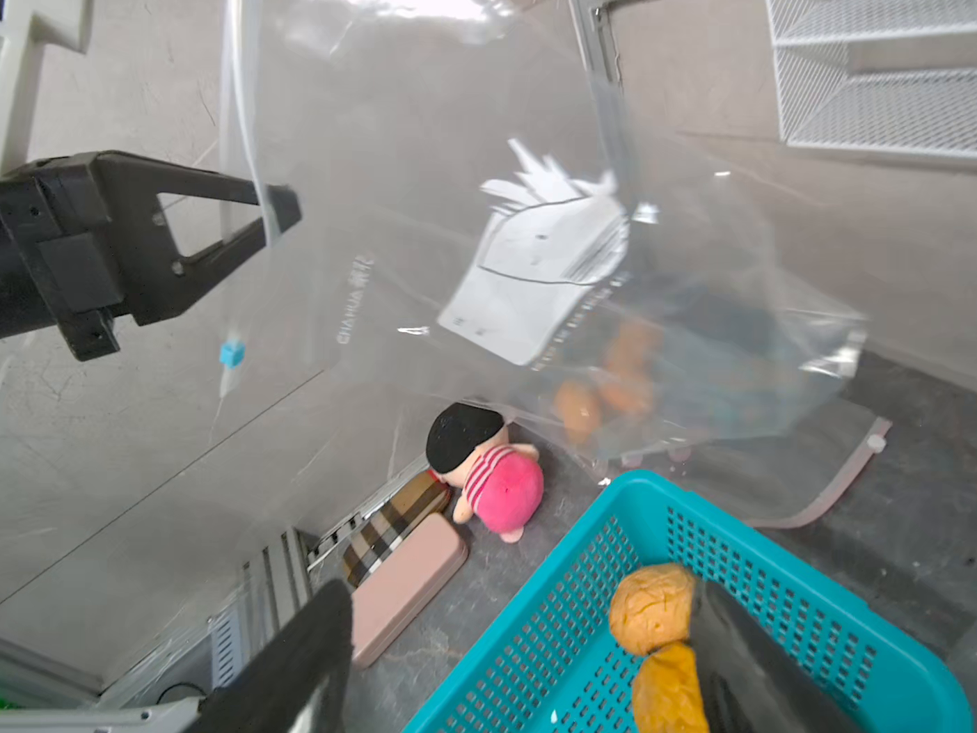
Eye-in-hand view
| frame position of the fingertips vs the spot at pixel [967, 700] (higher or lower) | Higher. |
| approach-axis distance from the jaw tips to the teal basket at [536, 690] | 6.9 inches. |
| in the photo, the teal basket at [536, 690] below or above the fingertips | Below. |
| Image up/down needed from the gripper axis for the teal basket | Down. |
